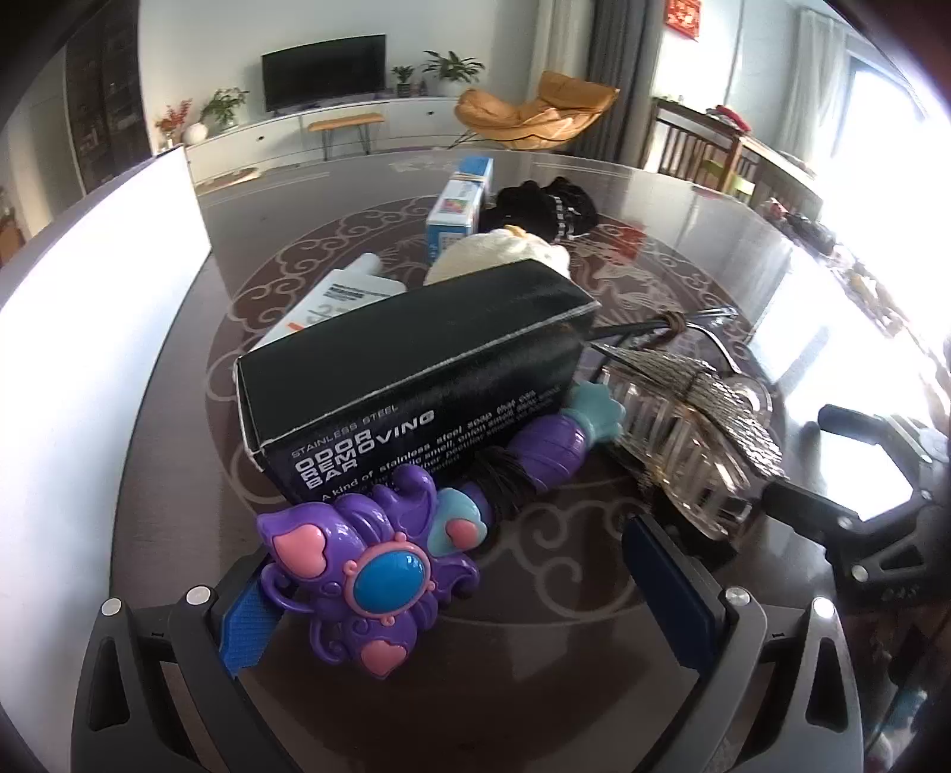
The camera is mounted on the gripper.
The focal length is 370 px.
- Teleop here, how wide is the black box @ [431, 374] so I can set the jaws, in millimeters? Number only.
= 58
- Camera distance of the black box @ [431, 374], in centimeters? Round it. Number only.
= 8
